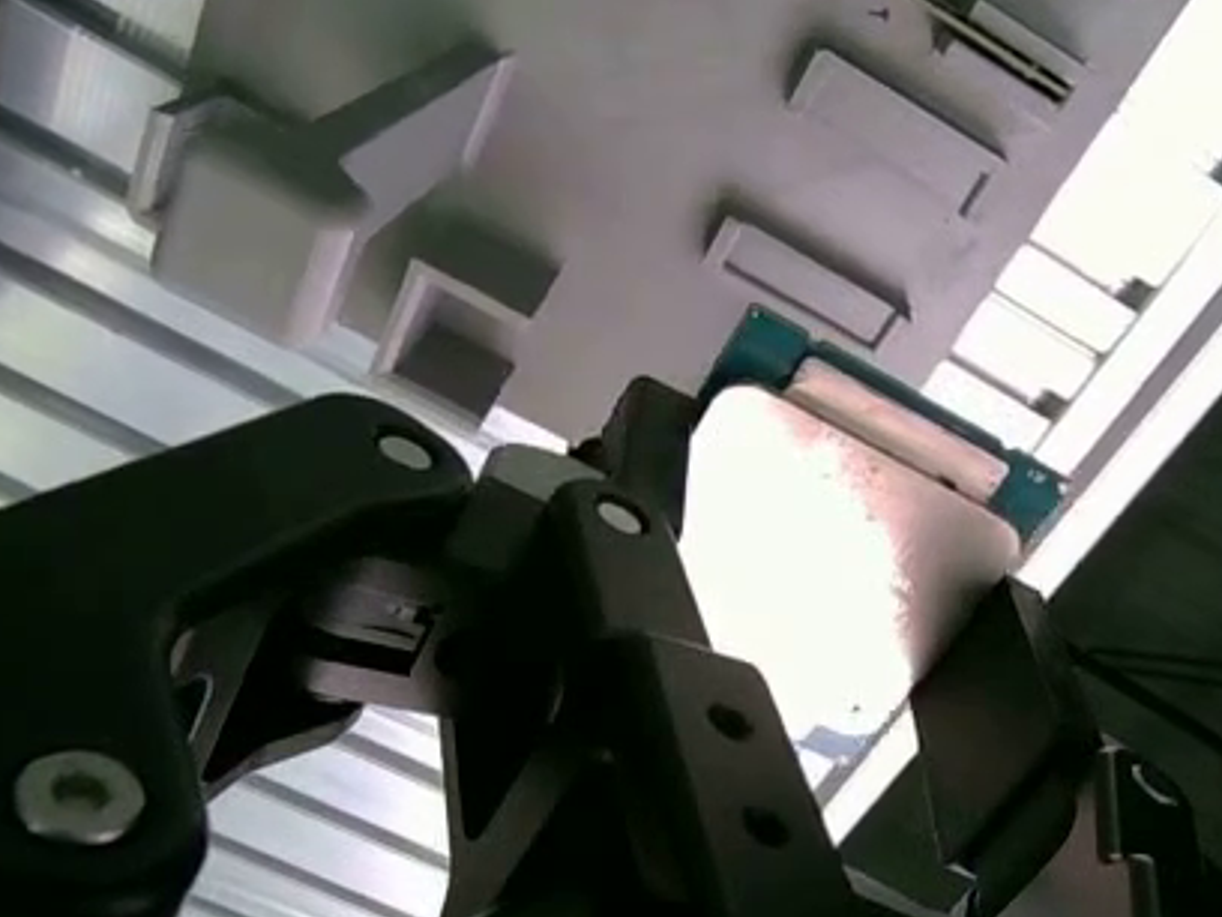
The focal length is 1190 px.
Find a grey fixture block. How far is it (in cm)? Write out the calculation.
Position in the image: (837, 91)
Opposite edges: (803, 72), (984, 184)
Span in pixels = √((984 - 803)² + (184 - 72)²) = 213 px
Physical span ≈ 5.4 cm
Depth = focal length · physical span / span in pixels = 1190 · 5.4 / 213 = 30.2 cm
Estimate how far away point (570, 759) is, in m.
0.094
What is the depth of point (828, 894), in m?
0.078
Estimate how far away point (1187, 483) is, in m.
1.272
